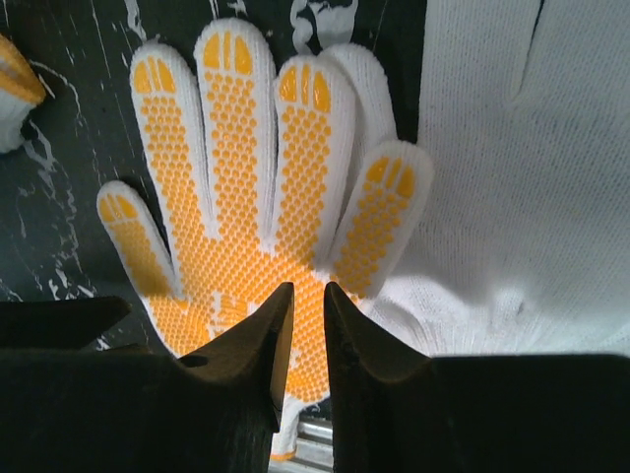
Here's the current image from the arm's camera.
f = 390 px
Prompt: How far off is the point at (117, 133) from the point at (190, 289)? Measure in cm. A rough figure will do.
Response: roughly 8 cm

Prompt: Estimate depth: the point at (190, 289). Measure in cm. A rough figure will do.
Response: roughly 20 cm

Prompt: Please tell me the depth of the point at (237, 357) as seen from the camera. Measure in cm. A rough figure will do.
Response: roughly 8 cm

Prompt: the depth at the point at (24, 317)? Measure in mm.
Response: roughly 175 mm

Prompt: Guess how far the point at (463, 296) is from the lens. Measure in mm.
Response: roughly 143 mm

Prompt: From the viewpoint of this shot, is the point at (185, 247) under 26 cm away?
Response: yes

